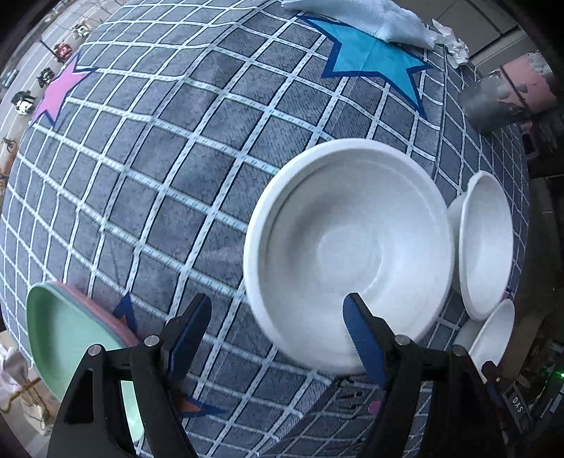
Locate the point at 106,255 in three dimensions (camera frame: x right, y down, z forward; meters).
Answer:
(-0.162, 0.017, 0.158)

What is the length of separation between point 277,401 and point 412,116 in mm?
348

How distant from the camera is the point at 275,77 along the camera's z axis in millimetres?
167

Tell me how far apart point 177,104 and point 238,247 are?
14.5 cm

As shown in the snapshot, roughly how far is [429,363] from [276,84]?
0.229 meters

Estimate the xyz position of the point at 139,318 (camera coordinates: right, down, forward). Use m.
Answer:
(-0.129, 0.076, 0.163)

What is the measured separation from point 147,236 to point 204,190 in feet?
0.212

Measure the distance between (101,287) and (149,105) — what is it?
18.5 cm

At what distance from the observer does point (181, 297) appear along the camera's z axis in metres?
0.168

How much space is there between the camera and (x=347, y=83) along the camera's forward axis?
0.174 metres

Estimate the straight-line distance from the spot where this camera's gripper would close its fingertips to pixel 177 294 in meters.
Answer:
0.094

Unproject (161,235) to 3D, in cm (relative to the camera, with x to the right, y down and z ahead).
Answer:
(-9.7, -0.1, 16.4)

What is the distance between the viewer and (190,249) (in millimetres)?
168

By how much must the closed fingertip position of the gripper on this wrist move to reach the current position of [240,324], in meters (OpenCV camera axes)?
(-0.031, 0.040, 0.044)

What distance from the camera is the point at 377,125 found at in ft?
0.588

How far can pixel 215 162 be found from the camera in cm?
16.6

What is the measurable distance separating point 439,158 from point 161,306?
1.085 ft

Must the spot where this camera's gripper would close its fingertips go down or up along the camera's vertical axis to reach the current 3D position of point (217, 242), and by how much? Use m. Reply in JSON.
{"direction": "up", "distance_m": 0.030}

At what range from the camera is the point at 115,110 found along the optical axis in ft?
0.488

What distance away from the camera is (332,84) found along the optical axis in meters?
0.172

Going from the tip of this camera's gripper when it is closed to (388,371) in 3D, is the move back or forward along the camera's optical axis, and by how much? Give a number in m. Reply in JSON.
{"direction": "back", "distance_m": 0.072}

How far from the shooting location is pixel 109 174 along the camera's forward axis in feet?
0.504
